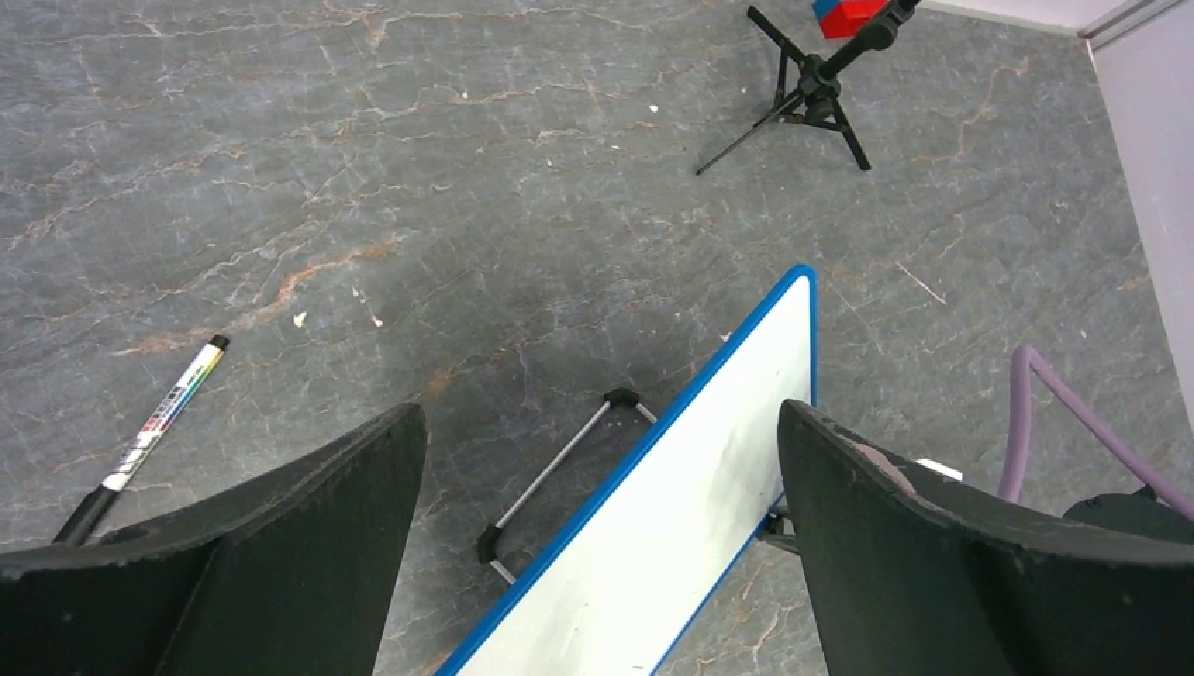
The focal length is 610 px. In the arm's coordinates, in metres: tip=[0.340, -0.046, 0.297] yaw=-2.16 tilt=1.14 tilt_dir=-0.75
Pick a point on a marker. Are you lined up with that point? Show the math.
Marker: pixel (97, 503)
Spot straight below the gripper: (464, 461)
Offset right in the image ≈ -0.199 m
Offset up in the image ≈ -0.024 m
Image right, in the arm's axes = (cos(yaw), sin(yaw)) = (cos(-2.16), sin(-2.16)) = (-0.556, -0.831)
Image up, in the arm's axes = (-sin(yaw), cos(yaw)) = (0.831, -0.556)
Move = offset right × image right + offset up × image up = -0.199 × (-0.556, -0.831) + (-0.024) × (0.831, -0.556) = (0.091, 0.179) m
Target = tip + move = (0.340, -0.046) + (0.091, 0.179) = (0.431, 0.133) m
Length of the move = √(0.091² + 0.179²) = 0.201 m
Lined up (within 0.02 m)? 0.201 ≥ 0.02, so no
